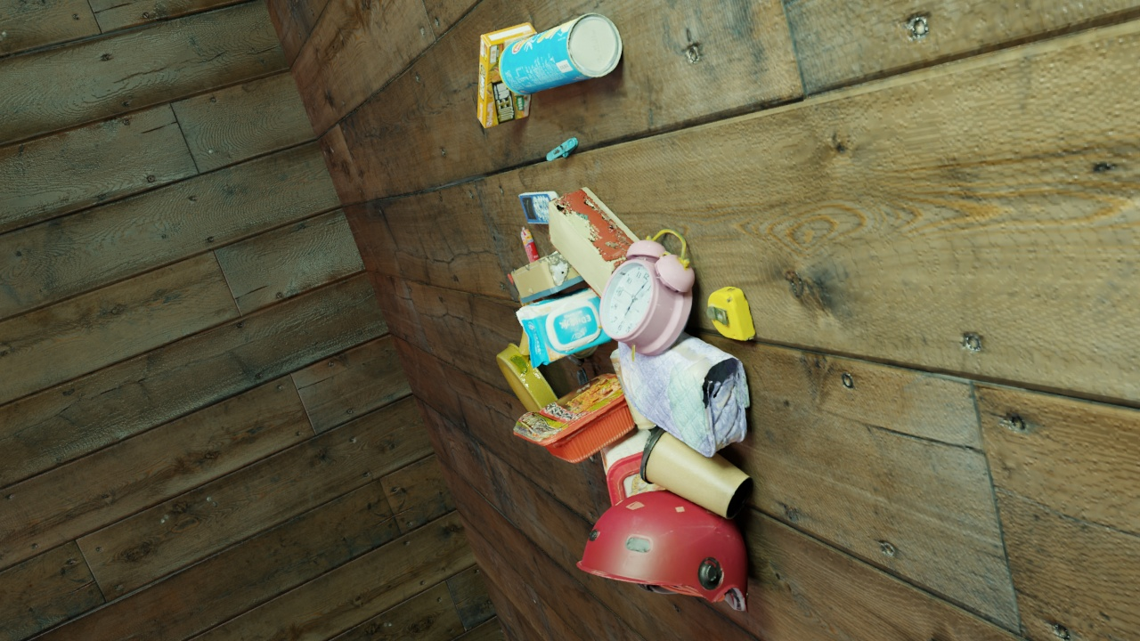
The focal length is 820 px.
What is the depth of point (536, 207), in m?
1.272
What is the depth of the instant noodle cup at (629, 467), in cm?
123.9
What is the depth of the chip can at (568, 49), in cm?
100.6
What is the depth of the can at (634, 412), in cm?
115.7
